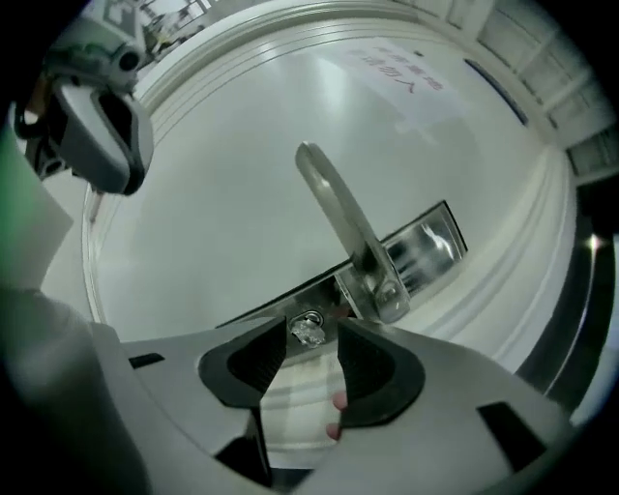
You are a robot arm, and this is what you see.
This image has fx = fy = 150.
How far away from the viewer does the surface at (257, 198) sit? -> About 16.3 cm.
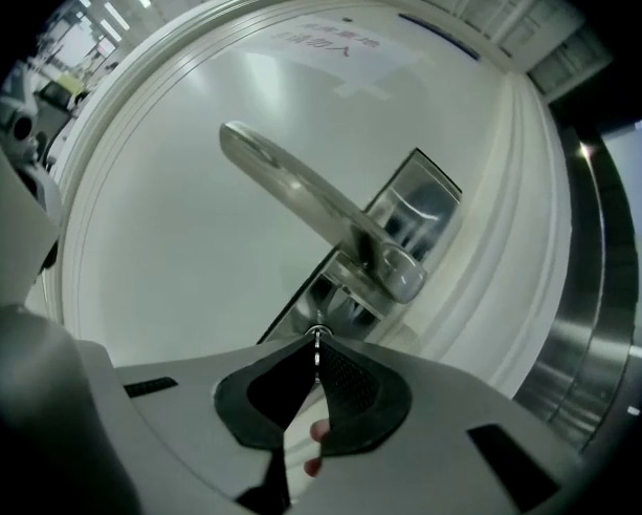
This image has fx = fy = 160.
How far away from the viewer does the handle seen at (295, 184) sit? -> About 6.4 cm.
